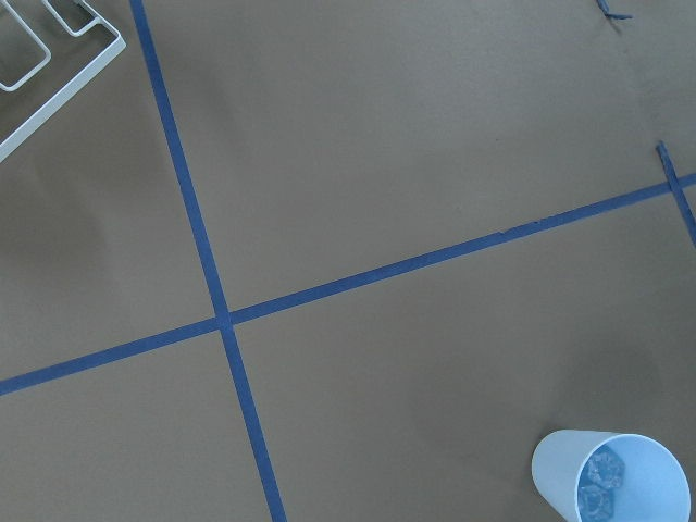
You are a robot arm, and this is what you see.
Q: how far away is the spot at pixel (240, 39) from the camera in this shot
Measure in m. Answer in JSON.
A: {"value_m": 0.421}
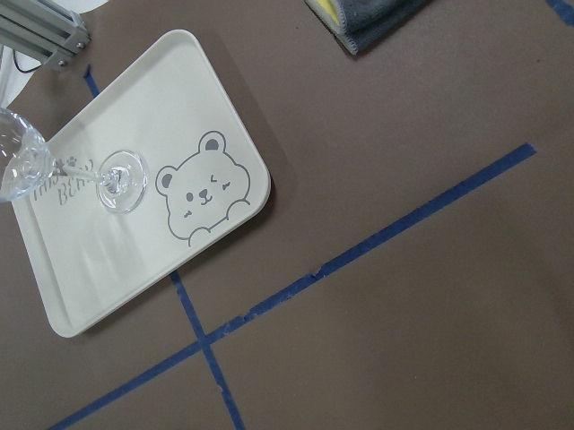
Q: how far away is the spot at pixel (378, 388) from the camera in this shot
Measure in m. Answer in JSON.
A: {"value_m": 0.325}
